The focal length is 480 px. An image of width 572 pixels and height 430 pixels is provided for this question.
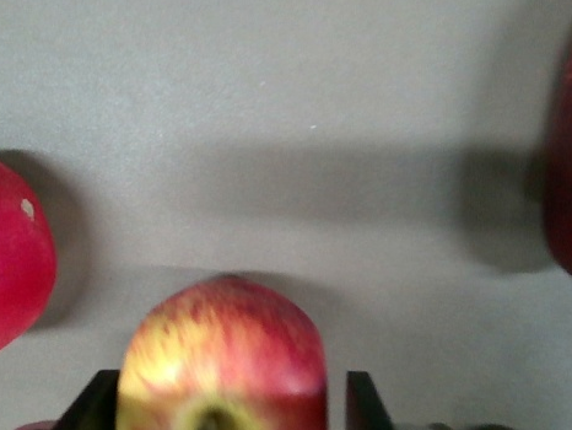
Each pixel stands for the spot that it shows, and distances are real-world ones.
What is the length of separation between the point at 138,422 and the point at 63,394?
8.7 centimetres

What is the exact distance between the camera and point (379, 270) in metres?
0.188

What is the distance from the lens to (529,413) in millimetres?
197

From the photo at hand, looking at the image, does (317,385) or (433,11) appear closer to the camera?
(317,385)

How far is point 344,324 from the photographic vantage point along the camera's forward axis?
0.191 m

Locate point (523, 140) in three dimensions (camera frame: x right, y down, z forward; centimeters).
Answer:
(8.9, -2.8, 18.2)

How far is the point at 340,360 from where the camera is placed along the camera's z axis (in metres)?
0.193

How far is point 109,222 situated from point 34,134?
0.044 metres

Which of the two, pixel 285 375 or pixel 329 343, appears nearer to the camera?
pixel 285 375

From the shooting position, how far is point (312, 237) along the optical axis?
186 mm

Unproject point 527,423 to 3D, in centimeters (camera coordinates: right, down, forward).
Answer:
(9.9, 8.6, 19.7)

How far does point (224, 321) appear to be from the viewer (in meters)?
0.133

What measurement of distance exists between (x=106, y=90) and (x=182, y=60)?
0.031 metres

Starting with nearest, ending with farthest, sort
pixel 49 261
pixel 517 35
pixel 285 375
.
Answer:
pixel 285 375
pixel 49 261
pixel 517 35

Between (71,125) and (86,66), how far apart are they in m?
0.023

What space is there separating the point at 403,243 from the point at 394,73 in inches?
2.53

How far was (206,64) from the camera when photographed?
0.582ft

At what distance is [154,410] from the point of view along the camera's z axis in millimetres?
126

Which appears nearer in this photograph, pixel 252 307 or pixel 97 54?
pixel 252 307

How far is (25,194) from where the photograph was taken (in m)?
0.153

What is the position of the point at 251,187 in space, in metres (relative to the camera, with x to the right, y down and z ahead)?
(-0.014, -0.011, 0.183)

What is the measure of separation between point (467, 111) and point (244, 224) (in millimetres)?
93

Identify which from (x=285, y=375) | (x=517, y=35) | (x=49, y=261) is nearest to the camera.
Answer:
(x=285, y=375)
